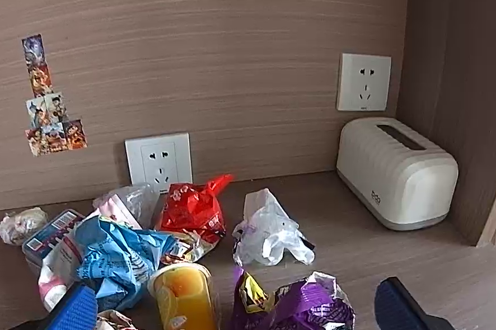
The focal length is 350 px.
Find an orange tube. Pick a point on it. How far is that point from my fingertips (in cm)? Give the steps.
Where the fingertips would meet: at (238, 285), depth ≈ 12.9 cm
Orange tube: at (188, 326), depth ≈ 23.9 cm
Ahead = object depth - fingertip depth = 23.9 - 12.9 = 11.0 cm
Right of the fingertips ≈ -3.5 cm
Down from the fingertips ≈ 6.4 cm
Total distance = √(ahead² + right² + down²) = √(11.0² + (-3.5)² + 6.4²) = 13.2 cm
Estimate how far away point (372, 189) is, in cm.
41.1
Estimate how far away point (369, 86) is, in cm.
46.0
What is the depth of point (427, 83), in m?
0.410
